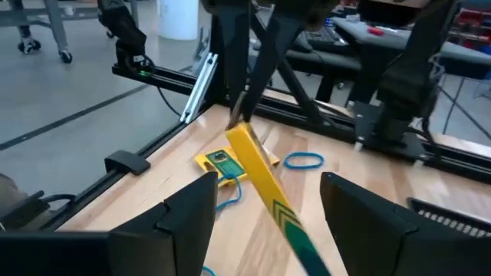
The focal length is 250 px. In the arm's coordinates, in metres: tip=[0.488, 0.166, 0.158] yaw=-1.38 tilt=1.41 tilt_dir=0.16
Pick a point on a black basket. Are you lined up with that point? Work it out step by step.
Black basket: at (459, 221)
Where the gripper would land if it went straight down: (268, 184)
Gap right in the image ≈ 0.248 m
Gap up in the image ≈ 0.109 m (as if seen from straight overhead; perspective puts the point's pixel below the landing spot)
Image right, in the arm's axes = (cos(yaw), sin(yaw)) = (cos(-1.38), sin(-1.38)) = (0.190, -0.982)
Image up, in the arm's axes = (-sin(yaw), cos(yaw)) = (0.982, 0.190)
Move = gap right × image right + gap up × image up = 0.248 × (0.190, -0.982) + 0.109 × (0.982, 0.190) = (0.154, -0.223) m
Target = tip + move = (0.488, 0.166) + (0.154, -0.223) = (0.642, -0.057) m
Distance to move = √(0.154² + (-0.223)²) = 0.271 m
Lined up (within 0.02 m)? 0.271 ≥ 0.02, so no
